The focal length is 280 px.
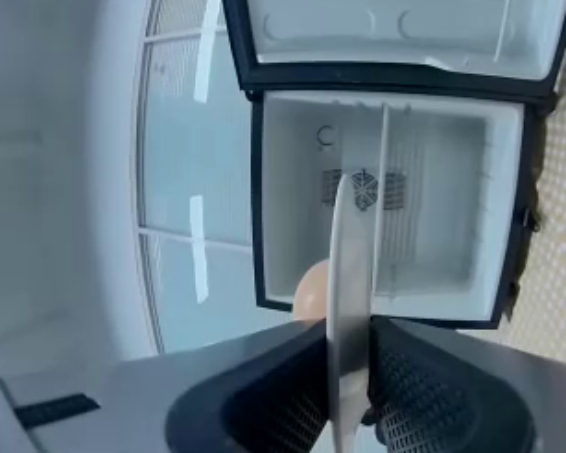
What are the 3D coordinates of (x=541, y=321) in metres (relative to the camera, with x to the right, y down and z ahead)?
(0.366, 0.159, 0.297)

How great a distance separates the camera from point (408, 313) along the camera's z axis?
1.480ft

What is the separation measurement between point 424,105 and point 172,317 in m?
1.84

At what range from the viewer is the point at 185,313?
1715 millimetres

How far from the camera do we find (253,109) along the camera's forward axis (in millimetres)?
442

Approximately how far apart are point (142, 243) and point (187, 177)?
0.56 metres

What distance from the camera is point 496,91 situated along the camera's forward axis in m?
0.26

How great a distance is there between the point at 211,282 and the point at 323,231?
1065 millimetres

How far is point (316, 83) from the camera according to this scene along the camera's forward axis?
1.162 ft

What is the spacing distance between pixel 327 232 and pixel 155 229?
1283 mm

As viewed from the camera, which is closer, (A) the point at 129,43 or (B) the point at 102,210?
(A) the point at 129,43

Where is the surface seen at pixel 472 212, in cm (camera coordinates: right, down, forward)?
(39.8, -2.0, 50.2)

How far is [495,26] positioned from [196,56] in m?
1.45

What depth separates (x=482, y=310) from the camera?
0.41 m

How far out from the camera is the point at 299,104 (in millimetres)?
455

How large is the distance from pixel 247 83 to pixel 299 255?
382 mm

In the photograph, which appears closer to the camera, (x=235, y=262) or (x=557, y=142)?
(x=557, y=142)

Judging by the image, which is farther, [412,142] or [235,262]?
[235,262]

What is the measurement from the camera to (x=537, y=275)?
0.32 metres

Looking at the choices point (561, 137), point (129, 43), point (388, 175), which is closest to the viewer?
point (561, 137)

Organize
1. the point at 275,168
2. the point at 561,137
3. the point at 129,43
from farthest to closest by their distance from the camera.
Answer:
1. the point at 129,43
2. the point at 275,168
3. the point at 561,137

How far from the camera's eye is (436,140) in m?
0.52

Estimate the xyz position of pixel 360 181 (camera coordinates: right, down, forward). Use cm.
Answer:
(17.2, -10.1, 60.4)
